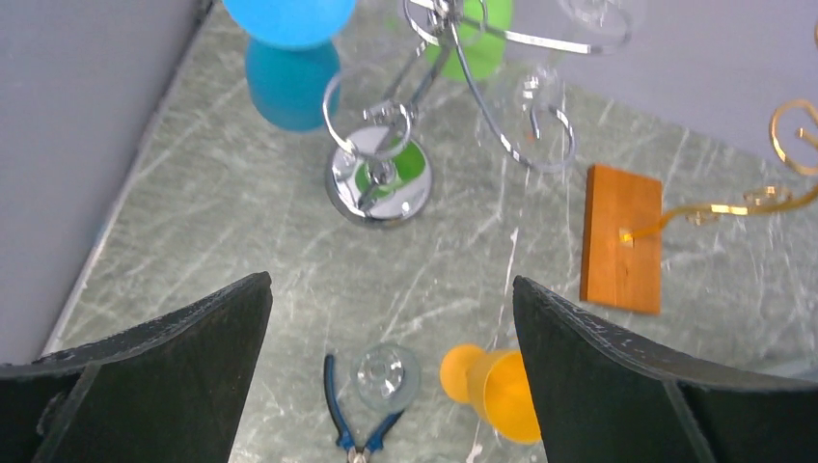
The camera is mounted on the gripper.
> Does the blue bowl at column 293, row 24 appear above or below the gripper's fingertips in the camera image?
above
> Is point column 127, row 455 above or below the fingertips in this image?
below
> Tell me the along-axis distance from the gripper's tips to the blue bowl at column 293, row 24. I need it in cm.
15.5 centimetres
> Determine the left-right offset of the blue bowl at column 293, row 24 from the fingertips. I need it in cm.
left 5.9 centimetres
